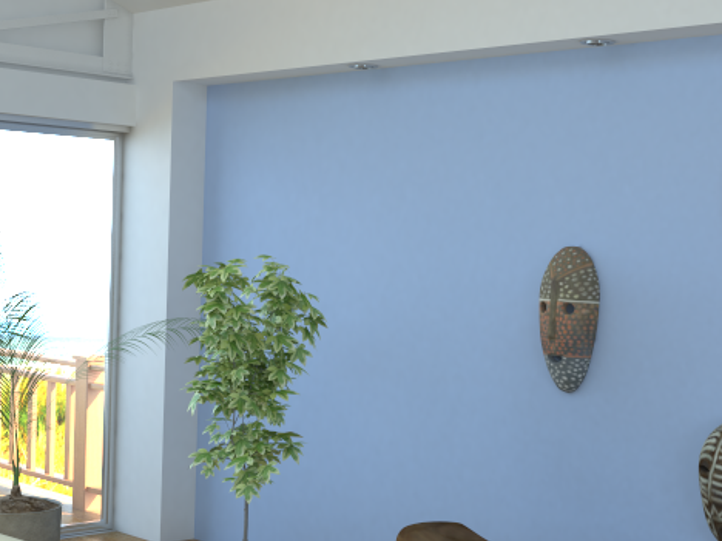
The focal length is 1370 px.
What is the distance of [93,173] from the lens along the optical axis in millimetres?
6703

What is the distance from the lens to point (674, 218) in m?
4.69

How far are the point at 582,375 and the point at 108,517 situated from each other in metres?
2.89

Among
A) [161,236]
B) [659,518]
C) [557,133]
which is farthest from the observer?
[161,236]

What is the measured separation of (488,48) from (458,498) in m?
1.76

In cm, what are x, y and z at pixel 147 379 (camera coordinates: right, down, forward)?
(-103, 53, 662)

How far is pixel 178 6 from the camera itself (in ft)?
21.2

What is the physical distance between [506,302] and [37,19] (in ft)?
8.77

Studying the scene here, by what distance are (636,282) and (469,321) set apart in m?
0.80

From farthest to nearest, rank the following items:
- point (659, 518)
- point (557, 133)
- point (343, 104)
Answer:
point (343, 104)
point (557, 133)
point (659, 518)

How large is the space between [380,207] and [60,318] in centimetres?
182

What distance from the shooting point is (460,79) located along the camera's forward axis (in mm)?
5425

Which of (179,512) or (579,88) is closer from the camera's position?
(579,88)

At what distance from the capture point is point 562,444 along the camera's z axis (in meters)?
5.03

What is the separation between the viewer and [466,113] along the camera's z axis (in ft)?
17.7

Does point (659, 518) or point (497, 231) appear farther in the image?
point (497, 231)

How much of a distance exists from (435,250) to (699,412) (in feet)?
4.47

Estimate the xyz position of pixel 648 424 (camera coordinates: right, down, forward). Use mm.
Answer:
(1007, 540, 4756)

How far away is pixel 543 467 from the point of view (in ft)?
16.7

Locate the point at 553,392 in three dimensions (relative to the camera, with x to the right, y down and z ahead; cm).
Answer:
(72, 45, 507)

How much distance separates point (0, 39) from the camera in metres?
6.32

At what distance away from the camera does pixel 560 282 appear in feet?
16.1
